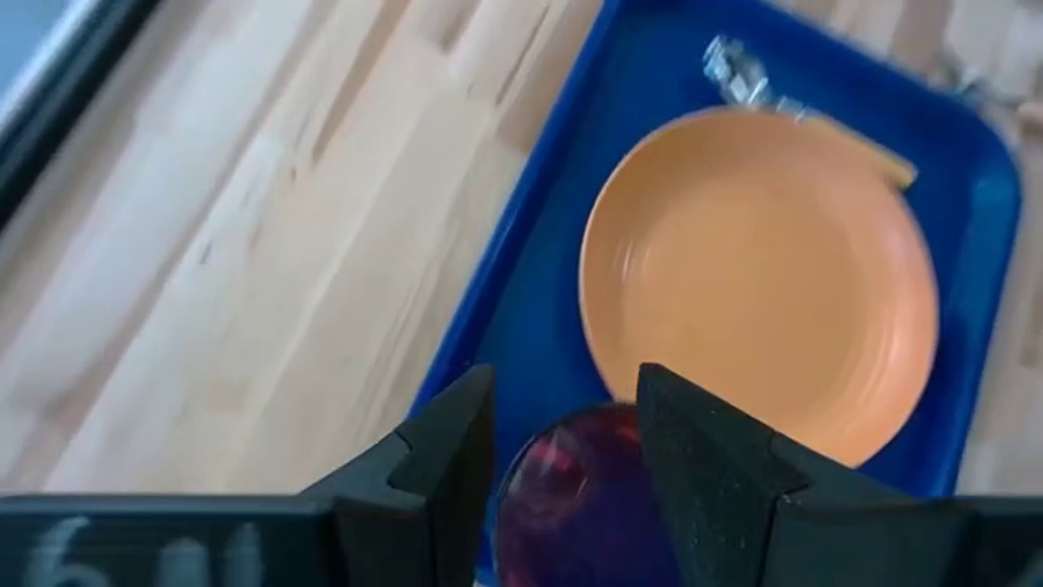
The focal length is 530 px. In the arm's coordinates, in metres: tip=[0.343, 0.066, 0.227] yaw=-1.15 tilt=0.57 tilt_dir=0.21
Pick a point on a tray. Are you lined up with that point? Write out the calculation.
Tray: pixel (636, 83)
Going straight down, the gripper lands at: (493, 403)
Error right in the image ≈ 0.105 m
Error up in the image ≈ 0.235 m
Image right, in the arm's axes = (cos(yaw), sin(yaw)) = (cos(-1.15), sin(-1.15)) = (0.408, -0.913)
Image up, in the arm's axes = (-sin(yaw), cos(yaw)) = (0.913, 0.408)
Move = error right * image right + error up * image up = 0.105 * (0.408, -0.913) + 0.235 * (0.913, 0.408) = (0.257, 0.000) m
Goal = tip + move = (0.343, 0.066) + (0.257, 0.000) = (0.600, 0.066) m
Length of the move = sqrt(0.257^2 + 0.000^2) = 0.257 m
Lined up (within 0.02 m)? 0.257 >= 0.02, so no
